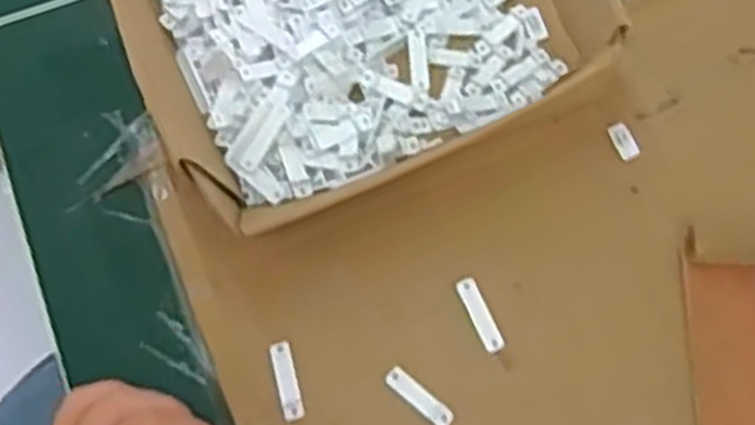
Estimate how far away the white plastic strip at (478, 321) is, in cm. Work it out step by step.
Opposite edges: (462, 279), (498, 354)
Real span ≈ 4.1 cm
Apparent span = √((498 − 462)² + (354 − 279)²) = 83 px
Focal length ≈ 980 px
Distance = focal length × real span ÷ apparent span = 980 × 4.1 ÷ 83 = 48.4 cm
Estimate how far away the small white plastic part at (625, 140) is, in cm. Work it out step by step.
Opposite edges: (613, 124), (633, 160)
Real span ≈ 2.2 cm
Apparent span = √((633 − 613)² + (160 − 124)²) = 41 px
Distance = focal length × real span ÷ apparent span = 980 × 2.2 ÷ 41 = 52.6 cm
